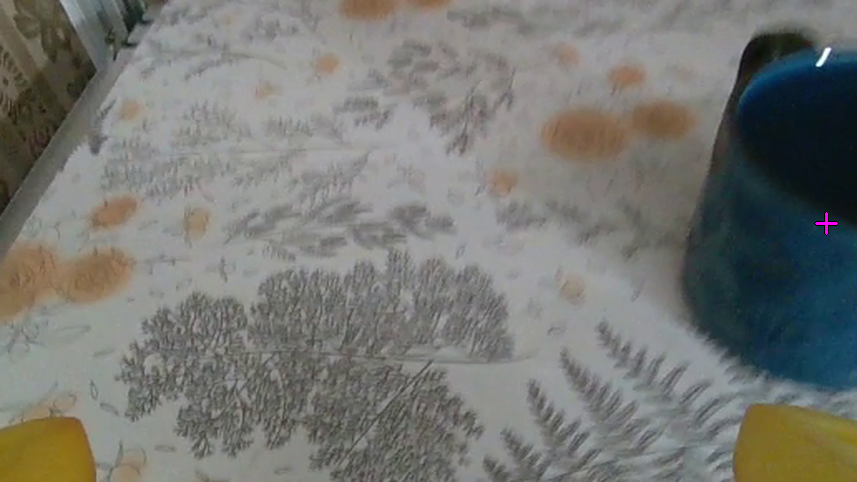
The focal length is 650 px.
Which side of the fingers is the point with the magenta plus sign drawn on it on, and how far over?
right by 11.0 centimeters
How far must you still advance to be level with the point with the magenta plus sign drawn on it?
8.1 centimeters
